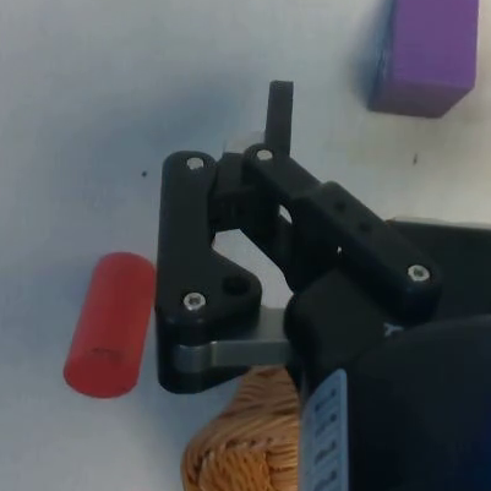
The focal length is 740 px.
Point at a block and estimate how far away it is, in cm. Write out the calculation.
Location: (424, 39)
Edge pixels: (386, 35), (476, 48)
Span in pixels = sqrt((476 - 386)^2 + (48 - 35)^2) = 91 px
Physical span: about 3.0 cm
Depth = focal length * physical span / span in pixels = 740 * 3.0 / 91 = 24.4 cm
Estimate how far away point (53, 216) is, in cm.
32.4
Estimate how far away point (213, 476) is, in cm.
34.5
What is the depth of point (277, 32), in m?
0.27
